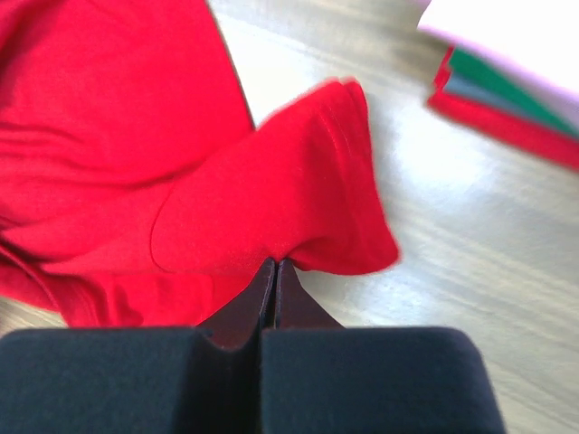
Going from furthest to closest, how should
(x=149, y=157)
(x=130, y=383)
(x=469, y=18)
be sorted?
(x=149, y=157)
(x=469, y=18)
(x=130, y=383)

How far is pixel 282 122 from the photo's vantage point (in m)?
0.17

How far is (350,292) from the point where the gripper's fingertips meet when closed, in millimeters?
99

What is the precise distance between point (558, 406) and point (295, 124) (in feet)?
0.77

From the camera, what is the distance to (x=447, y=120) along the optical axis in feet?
0.66

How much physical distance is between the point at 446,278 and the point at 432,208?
1.78 inches

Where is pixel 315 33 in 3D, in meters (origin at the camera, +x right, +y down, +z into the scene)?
(0.014, -0.109, 0.208)

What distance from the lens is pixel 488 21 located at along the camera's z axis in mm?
124

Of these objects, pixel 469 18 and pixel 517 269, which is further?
pixel 517 269

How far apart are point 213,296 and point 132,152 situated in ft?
0.37

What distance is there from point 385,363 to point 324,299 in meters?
0.21

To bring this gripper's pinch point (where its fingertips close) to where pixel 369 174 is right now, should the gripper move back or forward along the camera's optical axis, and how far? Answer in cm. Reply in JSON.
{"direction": "forward", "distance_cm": 4.1}

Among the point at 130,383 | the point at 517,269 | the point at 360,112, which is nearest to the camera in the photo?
the point at 130,383

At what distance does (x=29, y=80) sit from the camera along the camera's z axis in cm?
25.1

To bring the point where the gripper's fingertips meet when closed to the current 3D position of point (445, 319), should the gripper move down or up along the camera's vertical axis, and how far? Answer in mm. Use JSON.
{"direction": "down", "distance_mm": 44}

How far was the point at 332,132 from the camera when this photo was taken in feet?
0.57

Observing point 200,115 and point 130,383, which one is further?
point 200,115

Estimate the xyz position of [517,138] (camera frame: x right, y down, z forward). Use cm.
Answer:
(11.8, -4.2, 18.4)

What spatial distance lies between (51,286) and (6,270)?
0.113 feet

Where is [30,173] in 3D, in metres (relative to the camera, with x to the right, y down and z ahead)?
(-0.192, -0.034, 0.258)

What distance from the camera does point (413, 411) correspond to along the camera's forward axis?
0.03 metres

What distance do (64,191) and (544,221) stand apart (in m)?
0.32

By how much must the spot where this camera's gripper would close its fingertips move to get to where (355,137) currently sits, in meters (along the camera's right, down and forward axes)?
(0.039, -0.061, 0.034)

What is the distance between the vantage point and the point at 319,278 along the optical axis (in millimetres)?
236

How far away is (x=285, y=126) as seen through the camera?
169 mm

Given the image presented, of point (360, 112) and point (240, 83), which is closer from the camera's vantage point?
point (360, 112)

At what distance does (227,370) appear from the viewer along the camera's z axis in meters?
0.05
